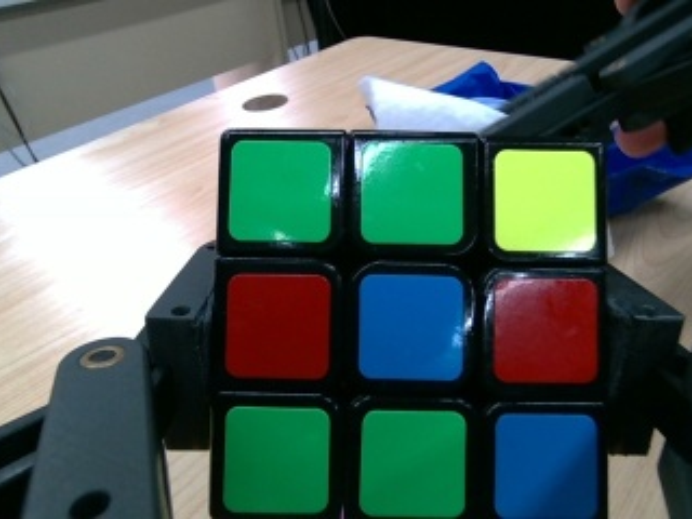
The estimated depth of the cube at (x=411, y=206) from the camera is 7.3 cm.
The estimated depth of pixel (x=139, y=139) from the camera is 45.1 cm.
The estimated depth of pixel (x=217, y=368) from the camera is 7.5 cm.
The estimated depth of pixel (x=167, y=366) from the camera is 7.4 cm.
The estimated depth of pixel (x=522, y=204) from the camera is 7.3 cm.
The estimated depth of pixel (x=169, y=435) from the camera is 7.7 cm.
In terms of distance to the camera, between pixel (x=308, y=178) and pixel (x=78, y=262) the larger belongs to pixel (x=78, y=262).
